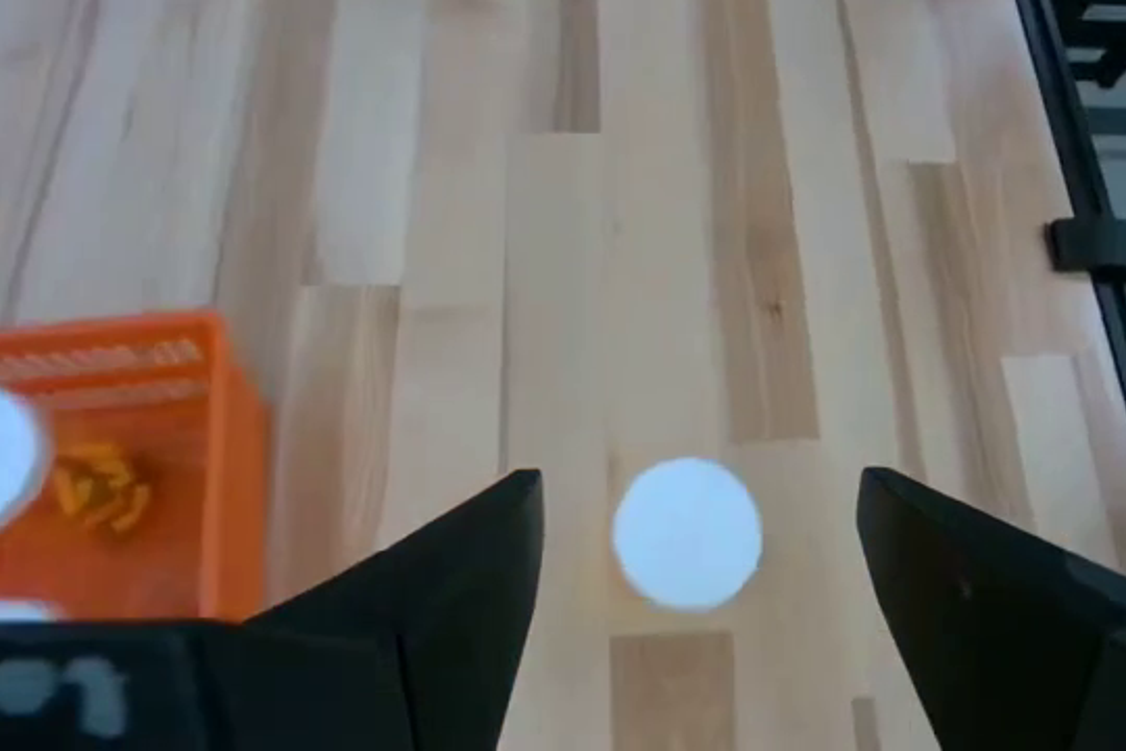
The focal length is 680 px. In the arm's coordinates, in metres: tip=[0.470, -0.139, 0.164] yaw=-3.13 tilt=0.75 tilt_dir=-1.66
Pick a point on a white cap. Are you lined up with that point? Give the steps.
White cap: pixel (687, 535)
Going straight down, the gripper lands at: (652, 574)
Offset right in the picture ≈ 0.011 m
Offset up in the picture ≈ 0.012 m
Picture right, in the arm's axes = (cos(yaw), sin(yaw)) = (cos(-3.13), sin(-3.13)) = (-1.000, -0.012)
Picture up, in the arm's axes = (-sin(yaw), cos(yaw)) = (0.012, -1.000)
Move = offset right * picture right + offset up * picture up = 0.011 * (-1.000, -0.012) + 0.012 * (0.012, -1.000) = (-0.011, -0.012) m
Goal = tip + move = (0.470, -0.139) + (-0.011, -0.012) = (0.459, -0.151) m
Length of the move = sqrt((-0.011)^2 + (-0.012)^2) = 0.016 m
Lined up (within 0.02 m)? 0.016 < 0.02, so yes
